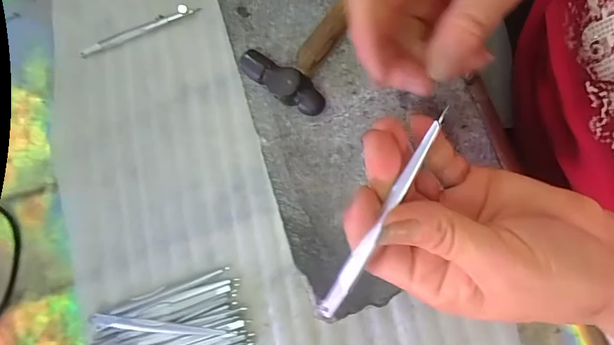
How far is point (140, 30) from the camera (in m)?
0.351
